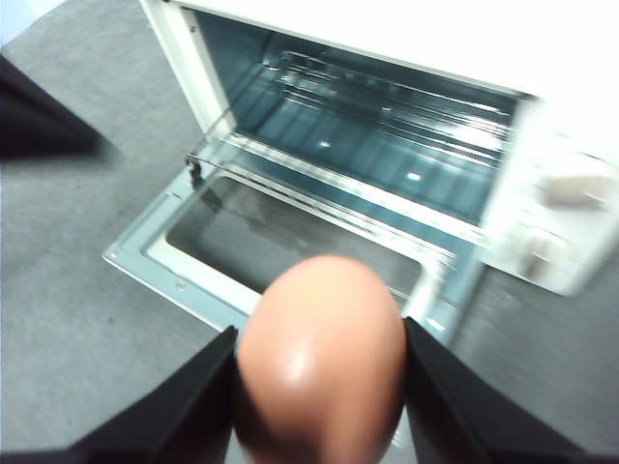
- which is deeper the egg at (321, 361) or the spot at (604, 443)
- I think the spot at (604, 443).
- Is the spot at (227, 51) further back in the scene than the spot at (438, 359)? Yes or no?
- yes
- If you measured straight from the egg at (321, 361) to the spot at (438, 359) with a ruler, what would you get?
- The distance is about 2.7 cm.
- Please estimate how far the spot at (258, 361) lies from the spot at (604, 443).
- About 31.9 cm.
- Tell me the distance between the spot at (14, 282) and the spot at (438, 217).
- Best guess: 40.6 cm.
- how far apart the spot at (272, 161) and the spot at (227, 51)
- Around 10.9 cm, point to point.
